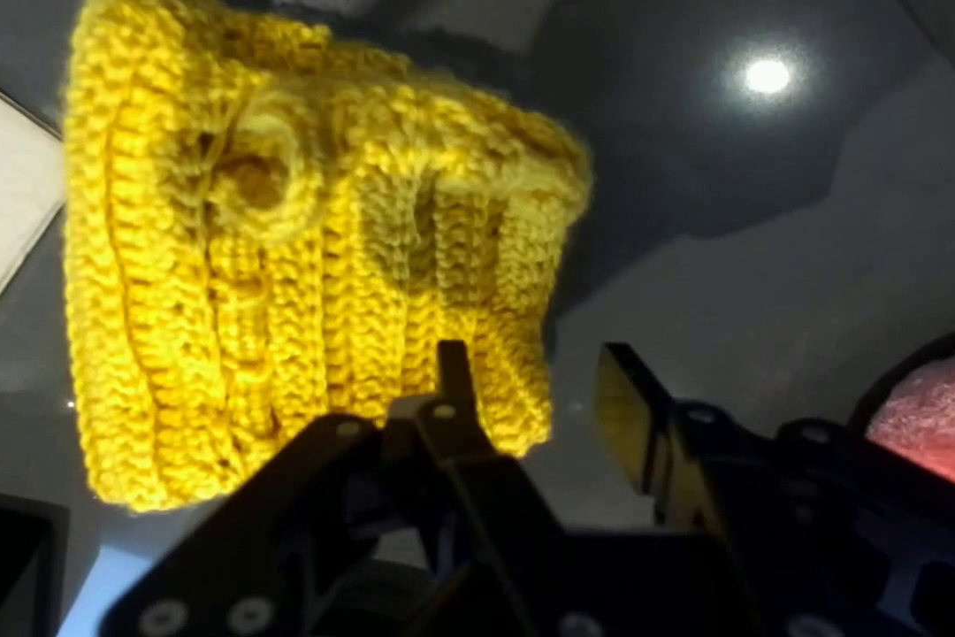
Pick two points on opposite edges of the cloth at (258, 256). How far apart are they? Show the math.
Real size ~ 13.4 cm
Edges: (64, 256), (561, 256)
Size in the image = 561 - 64 = 497 px
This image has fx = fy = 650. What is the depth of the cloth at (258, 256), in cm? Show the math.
Distance = focal length * real size / size in the image = 650 * 13.4 / 497 = 17.5 cm
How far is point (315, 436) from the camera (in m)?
0.116
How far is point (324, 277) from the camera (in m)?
0.170
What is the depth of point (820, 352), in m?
0.258
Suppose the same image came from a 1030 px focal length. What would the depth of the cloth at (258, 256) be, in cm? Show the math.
Distance = focal length * real size / size in the image = 1030 * 13.4 / 497 = 27.8 cm
